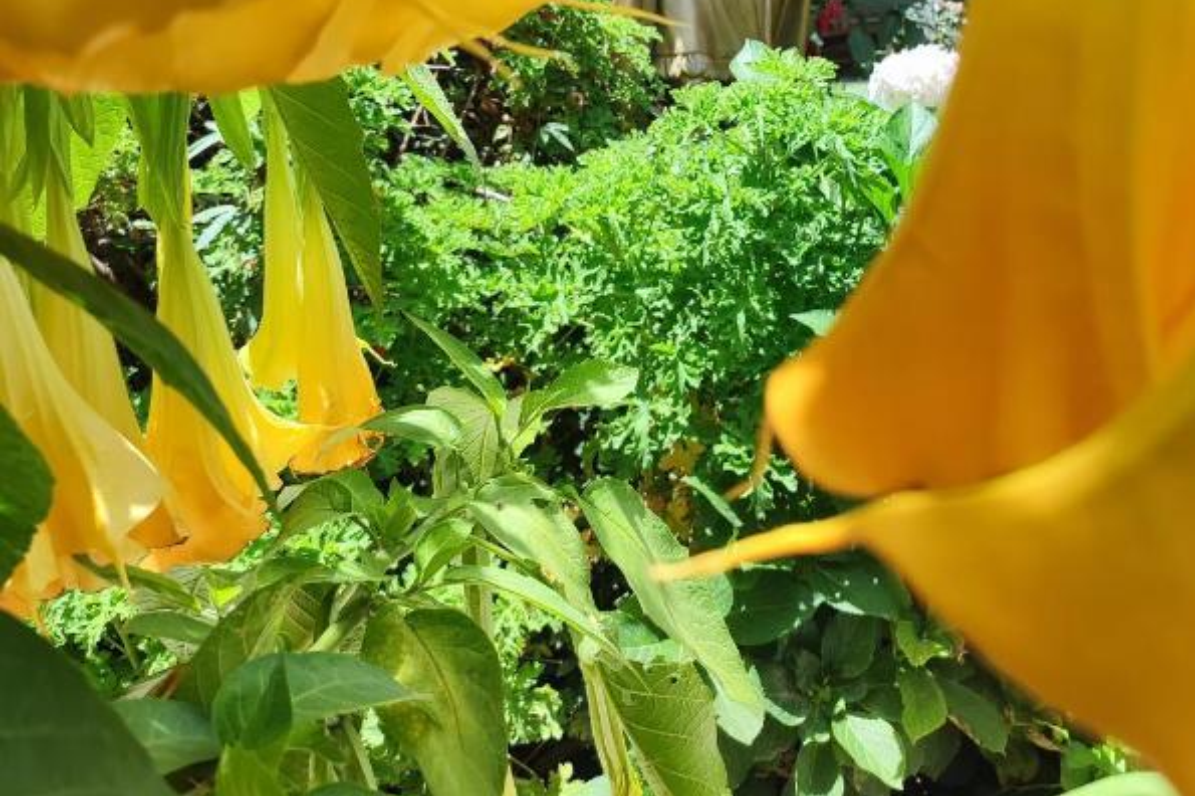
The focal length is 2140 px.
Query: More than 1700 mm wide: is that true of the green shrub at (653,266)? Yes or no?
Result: no
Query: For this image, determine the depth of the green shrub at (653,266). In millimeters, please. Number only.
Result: 4217
